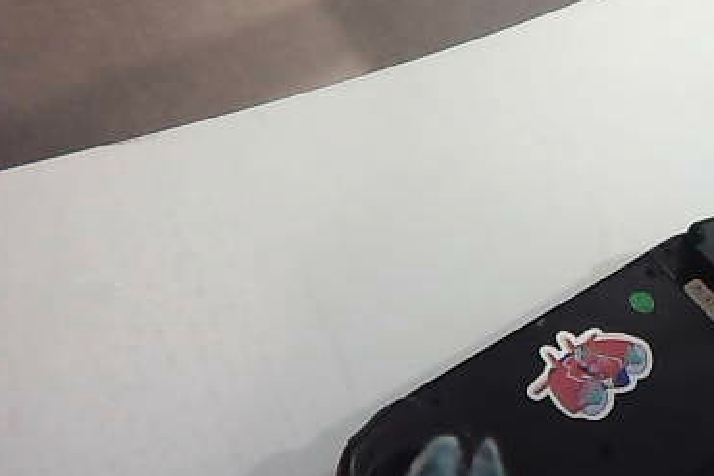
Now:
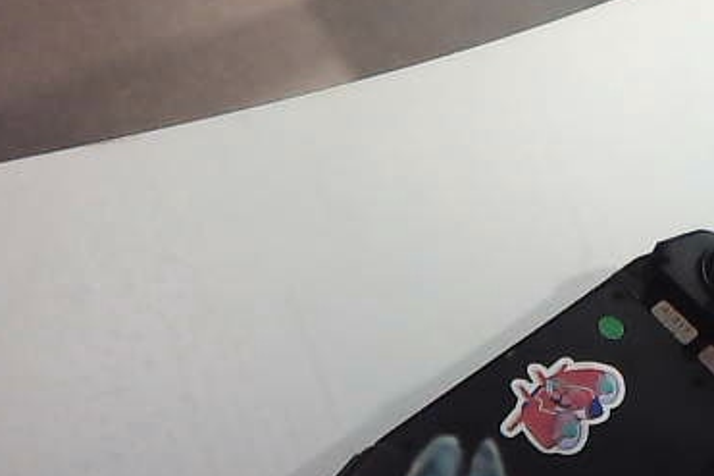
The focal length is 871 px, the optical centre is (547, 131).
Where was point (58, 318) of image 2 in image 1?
[82, 316]
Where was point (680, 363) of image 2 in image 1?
[710, 339]
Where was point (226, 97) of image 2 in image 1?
[244, 97]
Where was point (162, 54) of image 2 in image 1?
[180, 57]
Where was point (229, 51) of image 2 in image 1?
[246, 51]
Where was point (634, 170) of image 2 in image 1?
[652, 153]
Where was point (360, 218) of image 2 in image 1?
[378, 209]
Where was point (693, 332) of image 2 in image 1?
out of view
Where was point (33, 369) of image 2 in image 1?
[58, 367]
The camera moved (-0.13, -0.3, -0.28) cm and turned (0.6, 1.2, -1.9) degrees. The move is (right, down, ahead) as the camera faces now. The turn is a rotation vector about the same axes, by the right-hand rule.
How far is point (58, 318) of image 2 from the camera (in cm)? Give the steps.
Match in image 1: (82, 316)
Lens distortion: small
With the camera's turn undone = (82, 316) rotated by (-0.6, -1.2, 1.9) degrees = (51, 312)
Shift in x = 51 − 58 = -7 px, too small to triangulate
Depth ≈ 30.4 cm
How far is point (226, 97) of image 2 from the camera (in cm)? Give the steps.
Match in image 1: (244, 97)
Lens distortion: small
With the camera's turn undone = (244, 97) rotated by (-0.6, -1.2, 1.9) degrees = (225, 96)
Shift in x = 225 − 226 = -1 px, too small to triangulate
Depth ≈ 120.8 cm
